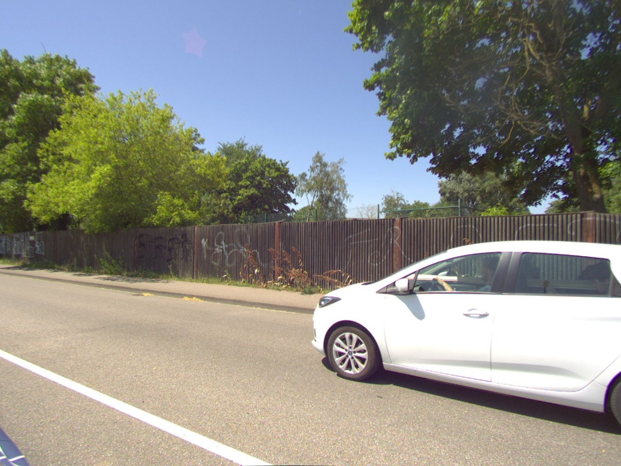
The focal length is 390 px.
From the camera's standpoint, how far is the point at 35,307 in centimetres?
910

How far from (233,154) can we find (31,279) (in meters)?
55.0

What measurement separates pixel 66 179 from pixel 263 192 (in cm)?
5095

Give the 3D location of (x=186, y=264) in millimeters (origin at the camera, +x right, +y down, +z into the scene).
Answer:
(-4860, 1191, 14907)

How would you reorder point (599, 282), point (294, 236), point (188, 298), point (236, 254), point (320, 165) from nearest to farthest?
1. point (599, 282)
2. point (188, 298)
3. point (294, 236)
4. point (236, 254)
5. point (320, 165)

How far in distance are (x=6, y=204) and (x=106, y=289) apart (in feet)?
47.9

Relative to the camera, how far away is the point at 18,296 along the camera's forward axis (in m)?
11.1

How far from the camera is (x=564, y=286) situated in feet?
13.0

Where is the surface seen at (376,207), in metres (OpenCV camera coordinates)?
(2.62, -0.98, 15.69)

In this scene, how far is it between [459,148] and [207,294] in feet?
40.0

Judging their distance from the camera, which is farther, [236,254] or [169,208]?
[169,208]

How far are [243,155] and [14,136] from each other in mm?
51121

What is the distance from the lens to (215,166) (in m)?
19.4

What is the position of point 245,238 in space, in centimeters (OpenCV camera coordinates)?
(-223, 18, 1316)

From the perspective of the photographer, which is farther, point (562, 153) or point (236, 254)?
point (562, 153)

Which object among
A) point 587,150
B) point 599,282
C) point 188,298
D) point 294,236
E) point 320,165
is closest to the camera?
point 599,282

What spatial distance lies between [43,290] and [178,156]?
8.26 metres

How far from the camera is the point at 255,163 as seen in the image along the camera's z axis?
6762cm

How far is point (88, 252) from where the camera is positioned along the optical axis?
19.1 metres

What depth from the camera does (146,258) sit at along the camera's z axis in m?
16.3

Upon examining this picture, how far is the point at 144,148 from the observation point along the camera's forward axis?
1820 centimetres

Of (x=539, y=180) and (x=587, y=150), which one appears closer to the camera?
(x=587, y=150)

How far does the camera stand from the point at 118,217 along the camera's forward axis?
17.5 m
